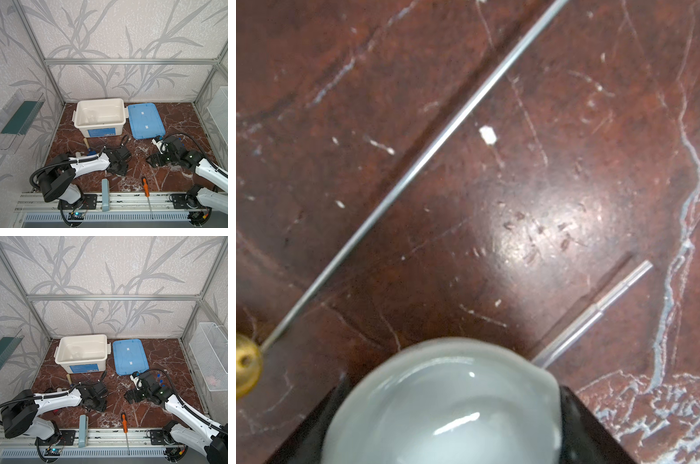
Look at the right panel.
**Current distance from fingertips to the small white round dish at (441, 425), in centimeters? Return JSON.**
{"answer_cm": 1.9}

